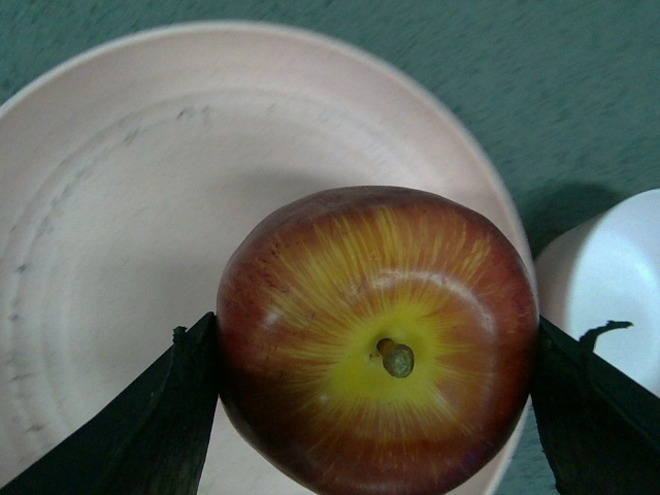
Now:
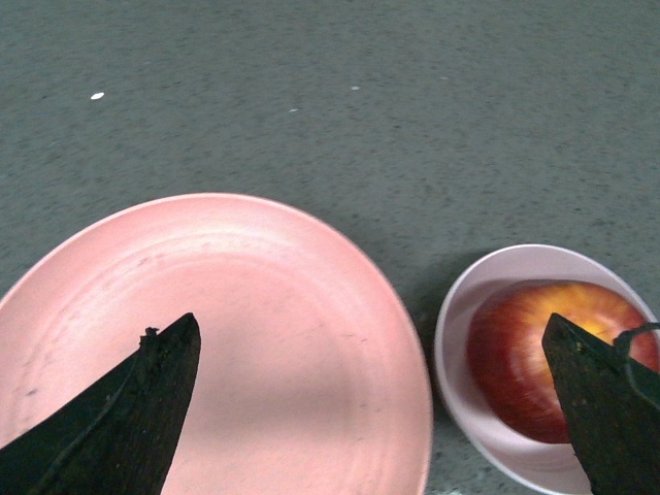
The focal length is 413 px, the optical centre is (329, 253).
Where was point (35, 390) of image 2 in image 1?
[27, 265]
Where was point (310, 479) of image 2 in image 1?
hidden
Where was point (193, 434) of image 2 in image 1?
hidden
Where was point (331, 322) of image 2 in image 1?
hidden
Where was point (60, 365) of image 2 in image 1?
[60, 237]
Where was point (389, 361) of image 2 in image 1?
hidden
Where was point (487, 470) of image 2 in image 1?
hidden
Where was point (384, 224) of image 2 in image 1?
[487, 128]
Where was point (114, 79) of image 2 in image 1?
out of view
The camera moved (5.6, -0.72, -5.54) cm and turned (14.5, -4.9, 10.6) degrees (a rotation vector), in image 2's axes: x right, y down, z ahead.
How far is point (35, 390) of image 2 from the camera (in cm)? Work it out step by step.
In image 1: (27, 265)
Lens distortion: small
Without the rotation = (27, 265) rotated by (-14.5, 4.9, -10.6) degrees = (80, 422)
Shift in x = 80 − 35 = 45 px
Pixels from centre = 80 − 329 = -249 px
Depth = (focal length × move right − pixels from centre × move ahead) / shift = (413 × 5.6 − (-249) × (-5.54)) / 45 = (2312.8 − 1379.46) / 45 = 933.34 / 45 = 20.7 cm
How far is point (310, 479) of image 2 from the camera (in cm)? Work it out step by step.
In image 1: hidden, so can't triangulate
Depth ≈ 20.2 cm
